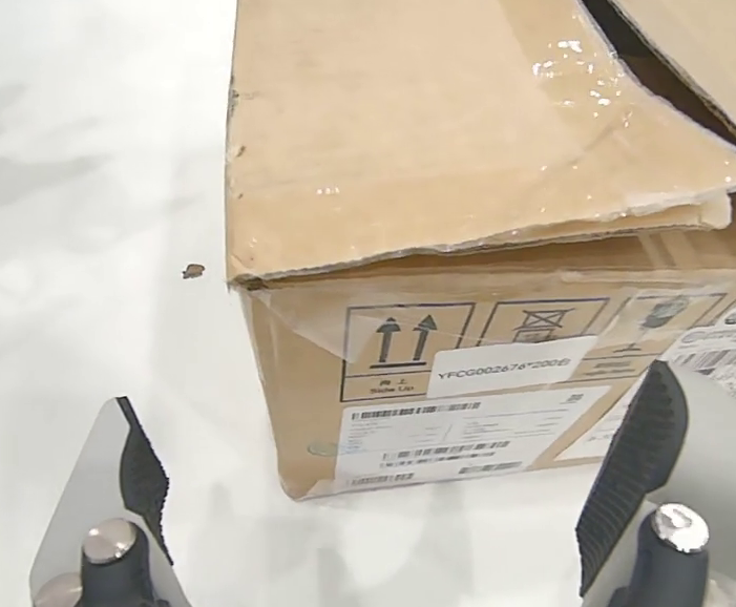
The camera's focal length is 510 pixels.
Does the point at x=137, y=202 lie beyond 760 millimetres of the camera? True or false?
false
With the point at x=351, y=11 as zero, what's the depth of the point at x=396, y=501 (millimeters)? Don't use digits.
seventy-six millimetres
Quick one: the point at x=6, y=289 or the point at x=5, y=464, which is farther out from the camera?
the point at x=6, y=289
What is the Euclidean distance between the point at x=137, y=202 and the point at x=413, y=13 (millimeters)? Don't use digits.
two hundred fifty-five millimetres
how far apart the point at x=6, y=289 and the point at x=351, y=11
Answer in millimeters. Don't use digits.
two hundred fifty-eight millimetres
